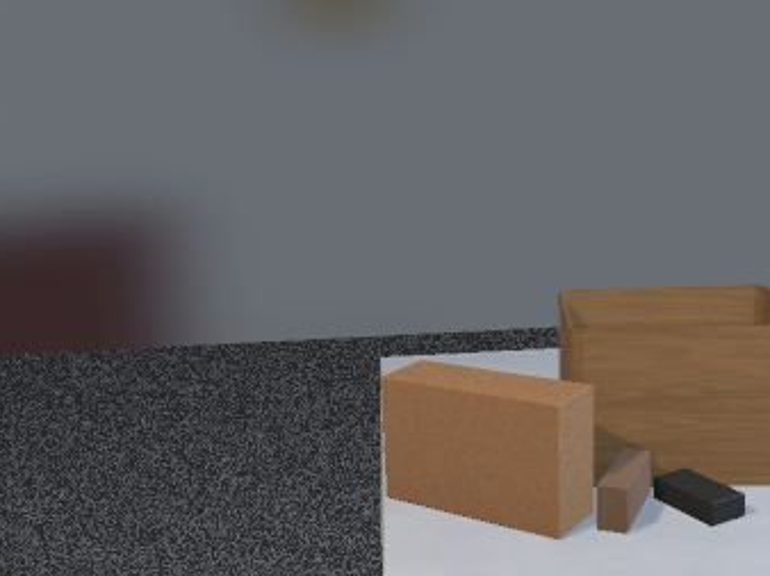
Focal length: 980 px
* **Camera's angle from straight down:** 79 deg
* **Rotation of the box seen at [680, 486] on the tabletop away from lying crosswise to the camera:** 64 deg
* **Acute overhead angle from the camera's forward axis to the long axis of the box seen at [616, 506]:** 27 deg
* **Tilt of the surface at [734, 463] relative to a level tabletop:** 90 deg
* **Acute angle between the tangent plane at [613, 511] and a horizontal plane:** 90 deg
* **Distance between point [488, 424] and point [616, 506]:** 10.9 centimetres
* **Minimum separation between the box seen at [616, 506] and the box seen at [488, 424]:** 1.0 centimetres
